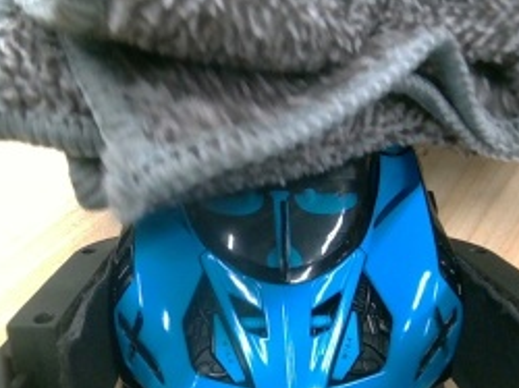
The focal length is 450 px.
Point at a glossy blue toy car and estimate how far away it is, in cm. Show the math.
Location: (287, 310)
Endpoints: (123, 376), (457, 283)
Apparent span = √((457 − 123)² + (376 − 283)²) = 347 px
Actual span ≈ 6.0 cm
Depth = focal length × actual span / apparent span = 450 × 6.0 / 347 = 7.8 cm
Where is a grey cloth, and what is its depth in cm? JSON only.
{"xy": [202, 92], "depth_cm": 6.4}
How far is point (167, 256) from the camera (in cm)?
8.1
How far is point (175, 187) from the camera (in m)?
0.06
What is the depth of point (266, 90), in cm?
6.6
